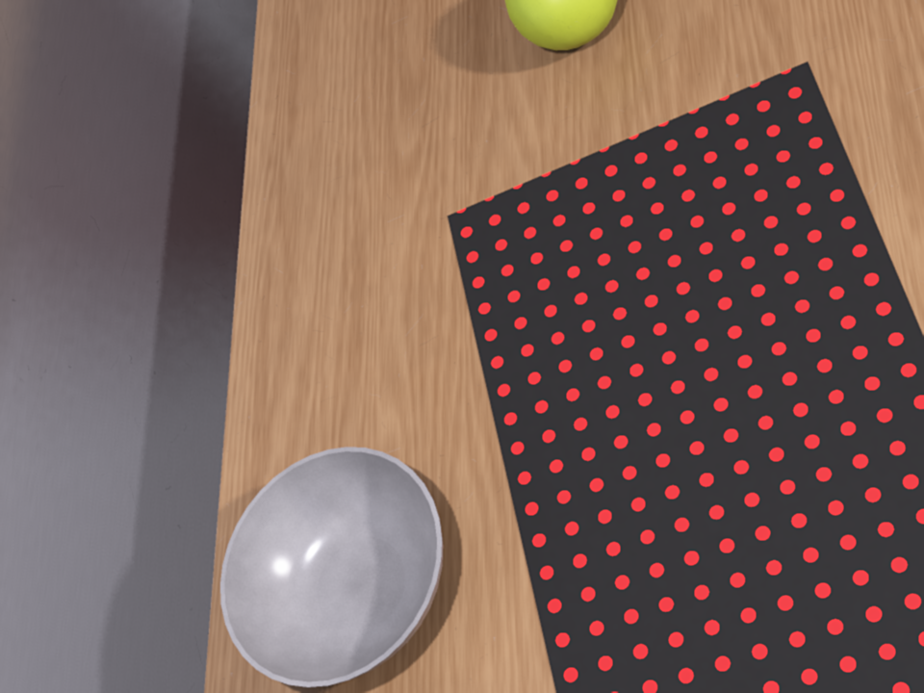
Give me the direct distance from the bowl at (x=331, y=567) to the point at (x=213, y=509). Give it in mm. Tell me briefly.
roughly 330 millimeters
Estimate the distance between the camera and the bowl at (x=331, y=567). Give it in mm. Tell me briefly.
Looks like 940 millimeters.
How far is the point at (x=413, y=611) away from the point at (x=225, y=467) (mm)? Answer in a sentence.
I'd say 192 millimeters.
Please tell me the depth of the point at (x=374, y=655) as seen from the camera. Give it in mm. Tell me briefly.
About 886 millimeters.
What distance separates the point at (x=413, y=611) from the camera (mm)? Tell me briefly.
About 896 millimeters.
